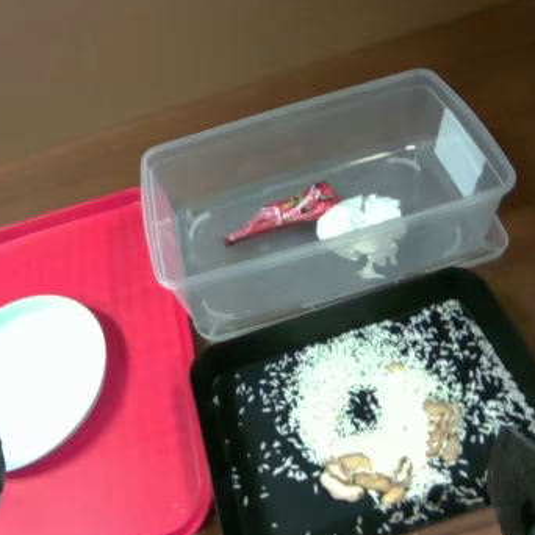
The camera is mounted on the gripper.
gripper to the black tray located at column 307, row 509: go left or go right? right
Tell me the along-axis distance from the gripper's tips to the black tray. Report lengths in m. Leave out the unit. 0.207
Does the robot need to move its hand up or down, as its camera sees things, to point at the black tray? down
